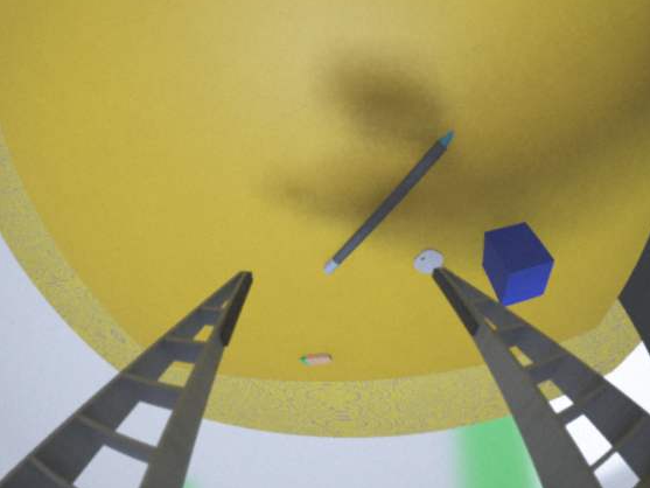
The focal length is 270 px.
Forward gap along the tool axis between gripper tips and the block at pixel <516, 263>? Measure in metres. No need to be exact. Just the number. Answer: 0.05
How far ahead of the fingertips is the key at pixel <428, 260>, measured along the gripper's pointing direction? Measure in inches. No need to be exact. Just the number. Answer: 4
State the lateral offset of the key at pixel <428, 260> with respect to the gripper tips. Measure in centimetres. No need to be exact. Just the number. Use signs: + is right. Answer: 8
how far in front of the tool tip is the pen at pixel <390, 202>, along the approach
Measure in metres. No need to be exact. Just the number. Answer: 0.08
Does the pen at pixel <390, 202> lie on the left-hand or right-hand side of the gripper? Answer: right
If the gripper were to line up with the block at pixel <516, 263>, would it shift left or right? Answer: right
